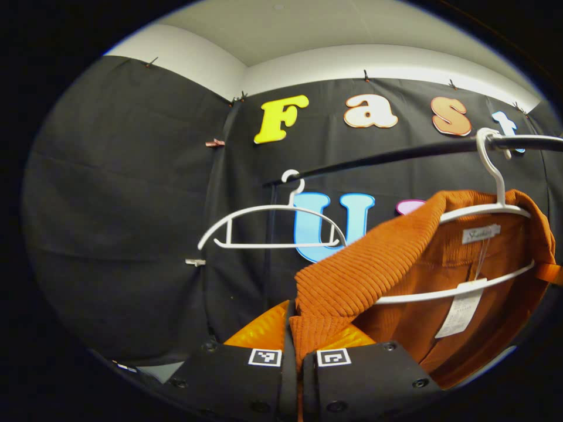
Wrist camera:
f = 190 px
the rust-orange ribbed knit garment at pixel (358, 275) z-depth - 3.9 inches
estimated depth of the point at (263, 186) - 22.8 inches
straight-line distance the point at (263, 186) to the rust-orange ribbed knit garment at pixel (358, 275) - 20.0 inches
